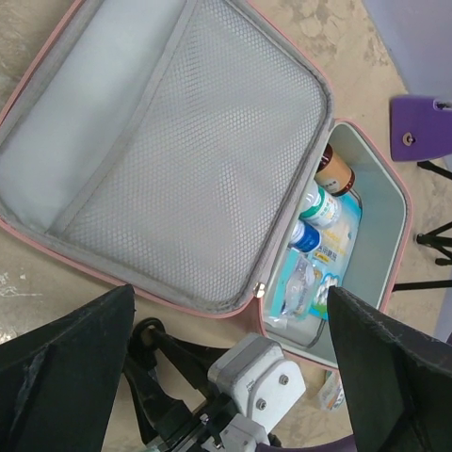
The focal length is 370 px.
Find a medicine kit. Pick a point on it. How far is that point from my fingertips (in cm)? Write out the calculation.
Where the fingertips would meet: pixel (229, 289), depth ≈ 14.8 cm
Medicine kit: pixel (153, 153), depth ≈ 27.9 cm
Ahead = object depth - fingertip depth = 27.9 - 14.8 = 13.1 cm
Right of the fingertips ≈ -6.6 cm
Down from the fingertips ≈ -8.2 cm
Total distance = sqrt(ahead^2 + right^2 + down^2) = sqrt(13.1^2 + (-6.6)^2 + (-8.2)^2) = 16.8 cm
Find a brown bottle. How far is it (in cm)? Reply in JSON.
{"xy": [334, 174], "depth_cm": 44.2}
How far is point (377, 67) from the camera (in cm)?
57.3
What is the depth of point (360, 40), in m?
0.535
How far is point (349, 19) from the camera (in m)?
0.512
